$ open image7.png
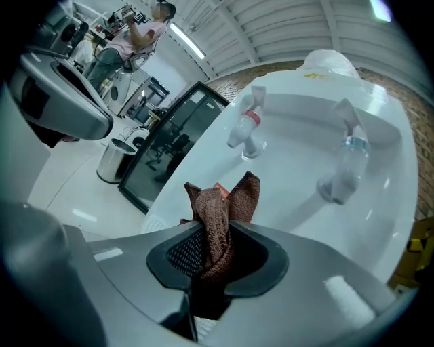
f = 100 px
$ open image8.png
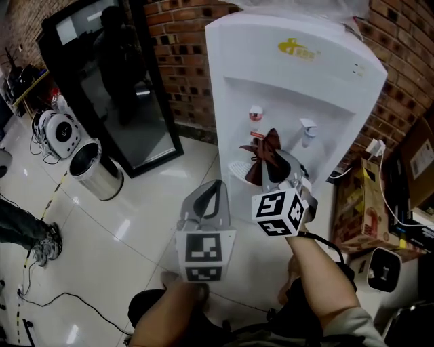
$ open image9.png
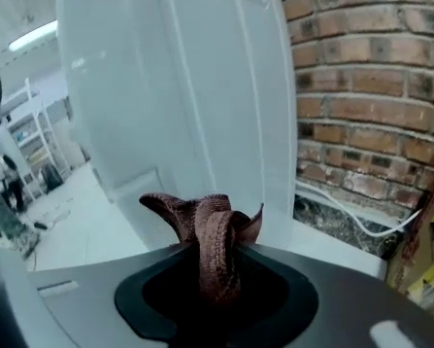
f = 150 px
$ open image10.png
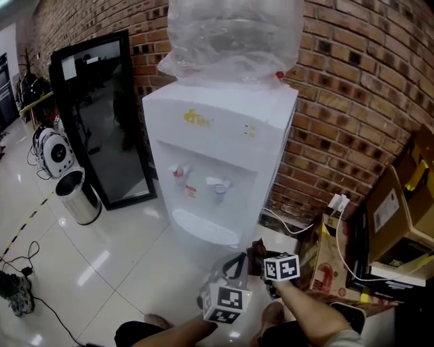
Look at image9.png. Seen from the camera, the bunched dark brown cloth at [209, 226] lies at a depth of 0.095m.
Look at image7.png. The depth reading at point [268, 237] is 0.060m.
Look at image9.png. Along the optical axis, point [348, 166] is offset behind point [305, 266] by 0.232m.
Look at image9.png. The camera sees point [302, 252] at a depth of 0.387m.
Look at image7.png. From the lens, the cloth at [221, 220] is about 0.087m away.
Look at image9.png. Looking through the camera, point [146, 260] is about 0.068m away.
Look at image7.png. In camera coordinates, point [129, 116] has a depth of 2.811m.
